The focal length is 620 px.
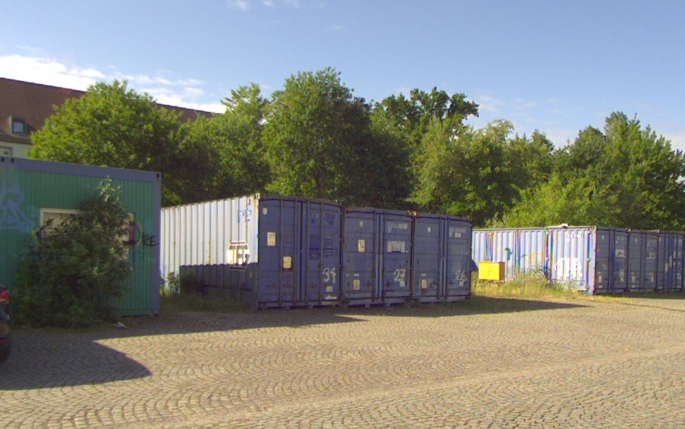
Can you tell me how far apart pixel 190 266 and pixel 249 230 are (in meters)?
3.24

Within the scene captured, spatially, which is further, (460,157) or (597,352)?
(460,157)

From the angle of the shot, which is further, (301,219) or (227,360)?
(301,219)

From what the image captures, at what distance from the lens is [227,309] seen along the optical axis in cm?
1363

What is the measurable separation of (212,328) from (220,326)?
25cm

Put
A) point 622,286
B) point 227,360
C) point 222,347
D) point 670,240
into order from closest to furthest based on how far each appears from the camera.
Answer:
point 227,360, point 222,347, point 622,286, point 670,240

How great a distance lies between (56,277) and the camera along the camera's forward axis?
1157cm

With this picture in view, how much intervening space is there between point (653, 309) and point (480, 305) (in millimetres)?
4986

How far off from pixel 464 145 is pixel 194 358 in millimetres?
45531

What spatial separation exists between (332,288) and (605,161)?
161 feet

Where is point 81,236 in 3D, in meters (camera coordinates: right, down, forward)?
(-4.84, 0.40, 11.59)

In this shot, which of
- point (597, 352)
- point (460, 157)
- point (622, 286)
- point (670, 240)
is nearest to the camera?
point (597, 352)

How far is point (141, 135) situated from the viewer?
3130 cm

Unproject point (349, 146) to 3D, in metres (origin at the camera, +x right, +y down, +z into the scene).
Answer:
(0.41, -4.17, 40.58)

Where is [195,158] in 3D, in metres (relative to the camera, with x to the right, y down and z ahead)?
(-7.79, -2.82, 33.40)

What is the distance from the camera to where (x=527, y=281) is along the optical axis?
23.8 metres

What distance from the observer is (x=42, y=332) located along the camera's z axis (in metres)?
9.57

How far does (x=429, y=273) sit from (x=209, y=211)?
6551 mm

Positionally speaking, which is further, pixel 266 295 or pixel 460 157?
pixel 460 157

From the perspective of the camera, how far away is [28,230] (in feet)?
38.5

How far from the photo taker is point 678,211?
67.0m

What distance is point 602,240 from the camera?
79.5 ft

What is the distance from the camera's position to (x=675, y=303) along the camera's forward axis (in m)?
19.1
